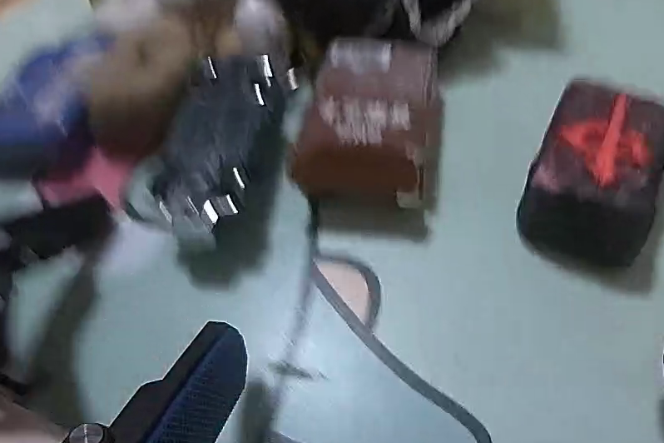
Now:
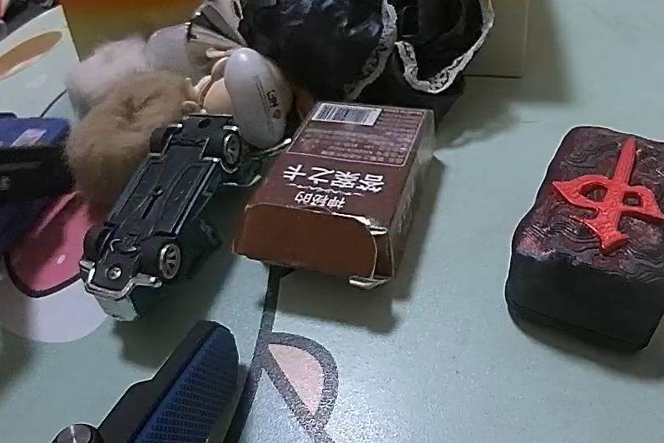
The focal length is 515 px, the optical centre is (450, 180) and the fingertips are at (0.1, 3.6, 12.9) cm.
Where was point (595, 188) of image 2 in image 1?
[594, 136]
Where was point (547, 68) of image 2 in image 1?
[541, 17]
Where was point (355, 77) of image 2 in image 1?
[363, 24]
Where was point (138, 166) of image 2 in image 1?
[179, 109]
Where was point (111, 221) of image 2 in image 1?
[176, 160]
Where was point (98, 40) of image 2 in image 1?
out of view
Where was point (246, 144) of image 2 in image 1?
[273, 85]
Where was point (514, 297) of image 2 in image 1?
[527, 222]
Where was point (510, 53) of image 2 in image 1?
[507, 3]
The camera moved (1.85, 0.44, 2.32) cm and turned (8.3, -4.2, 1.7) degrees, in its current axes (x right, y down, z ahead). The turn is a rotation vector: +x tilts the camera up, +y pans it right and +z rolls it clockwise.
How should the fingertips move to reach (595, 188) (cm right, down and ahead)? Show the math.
Same point in image 1: (594, 136)
Lens distortion: small
With the camera's turn undone = (594, 136) rotated by (-8.3, 4.2, -1.7) degrees = (635, 206)
Disparity in x = 635 - 595 = 40 px
Pixels from centre = 635 - 450 = 185 px
Depth = (focal length * move right - pixels from centre * move ahead) / disparity = (515 * 1.85 - 185 * 2.32) / 40 = (952.75 - 429.2) / 40 = 523.55 / 40 = 13.1 cm
Right of the camera = (x - centre x) * depth / focal length = (595 - 450) * 13.1 / 515 = 3.7 cm
Down from the camera = (y - centre y) * depth / focal length = (188 - 180) * 13.1 / 515 = 0.2 cm
Offset = (right, down, depth) - fingertips = (3.7, 0.2, 13.1) - (0.1, 3.6, 12.9) = (3.6, -3.4, 0.2) cm
Would closing now pinch that exact spot? no
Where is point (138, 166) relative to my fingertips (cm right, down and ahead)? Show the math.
Same point in image 1: (179, 109)
Lens distortion: too large to triangulate
Depth ~ 14.6 cm
Right of the camera ~ -10.2 cm
Down from the camera ~ -0.4 cm
Offset = (right, down, depth) - fingertips = (-10.2, -0.4, 14.6) - (0.1, 3.6, 12.9) = (-10.3, -4.0, 1.7) cm
Would closing now pinch that exact spot? no
